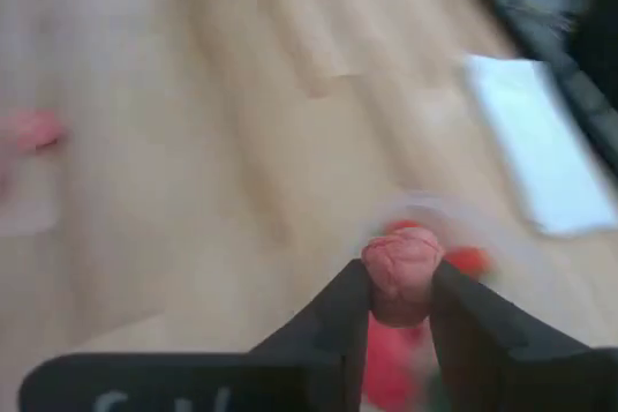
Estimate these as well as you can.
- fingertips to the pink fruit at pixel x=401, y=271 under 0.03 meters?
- Yes
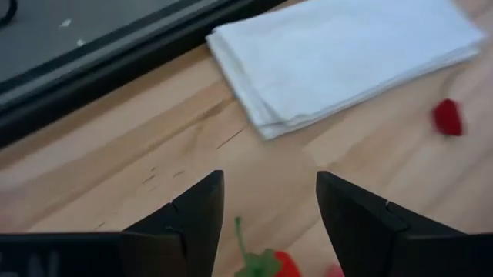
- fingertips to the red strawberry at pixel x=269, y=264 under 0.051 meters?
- No
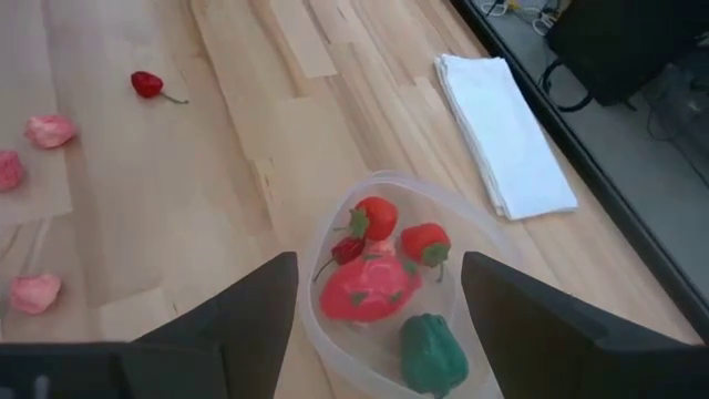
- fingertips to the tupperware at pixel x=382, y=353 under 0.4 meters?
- Yes
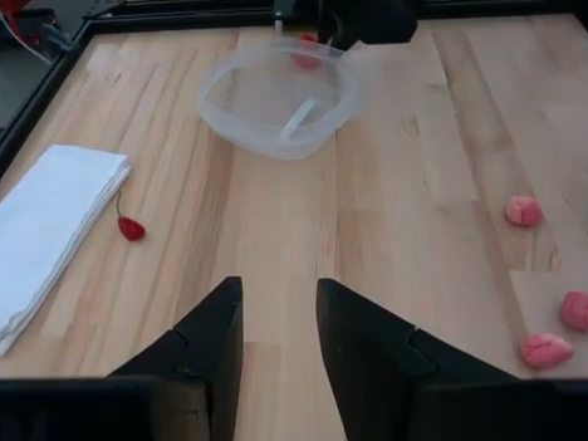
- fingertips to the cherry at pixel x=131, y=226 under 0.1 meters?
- No
